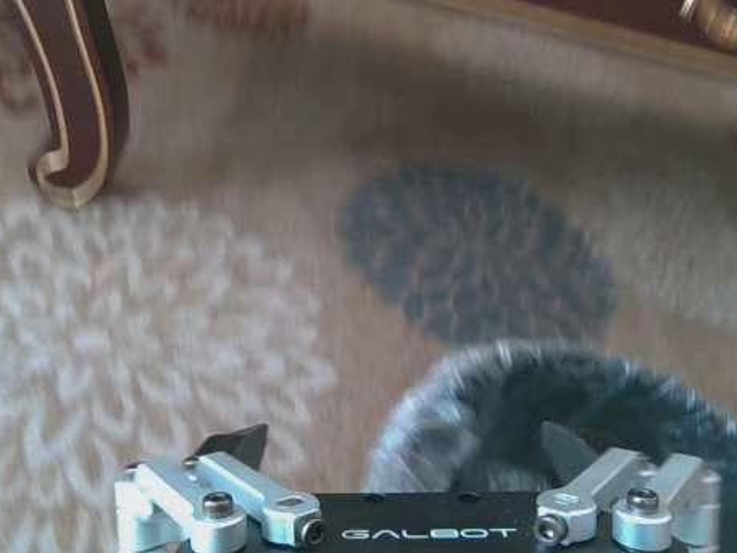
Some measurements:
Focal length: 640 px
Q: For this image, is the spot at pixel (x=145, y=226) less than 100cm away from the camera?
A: Yes
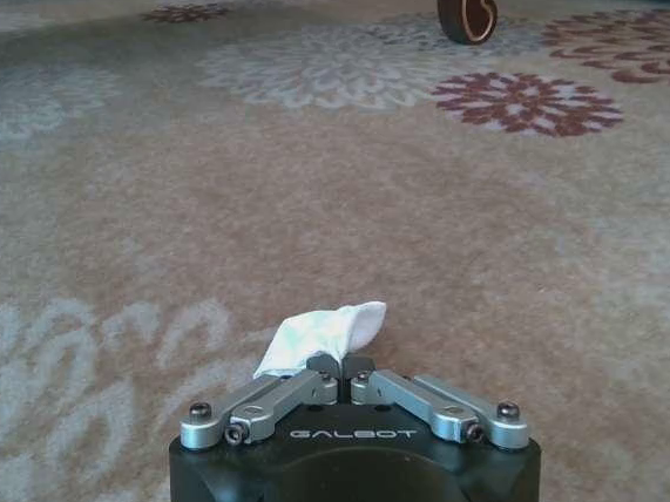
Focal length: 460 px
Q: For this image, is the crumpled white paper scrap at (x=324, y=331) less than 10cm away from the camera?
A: No
